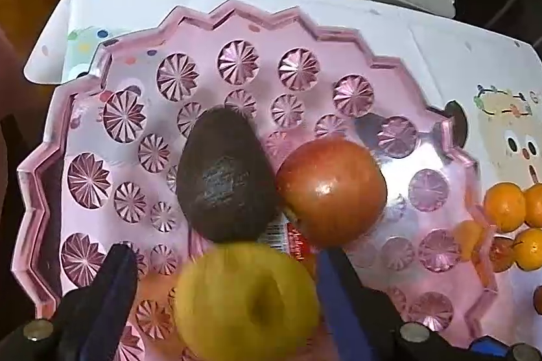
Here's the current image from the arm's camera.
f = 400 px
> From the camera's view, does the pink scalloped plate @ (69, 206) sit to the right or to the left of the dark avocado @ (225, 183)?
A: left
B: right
A
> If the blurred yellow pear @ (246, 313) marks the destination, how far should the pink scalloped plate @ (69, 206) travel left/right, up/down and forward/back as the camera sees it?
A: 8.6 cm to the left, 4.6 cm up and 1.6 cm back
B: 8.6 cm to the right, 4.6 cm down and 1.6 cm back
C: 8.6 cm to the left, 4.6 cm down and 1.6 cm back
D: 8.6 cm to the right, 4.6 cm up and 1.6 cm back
B
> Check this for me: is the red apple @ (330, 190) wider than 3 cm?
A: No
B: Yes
B
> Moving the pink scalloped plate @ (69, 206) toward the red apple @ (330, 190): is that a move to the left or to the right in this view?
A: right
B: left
A
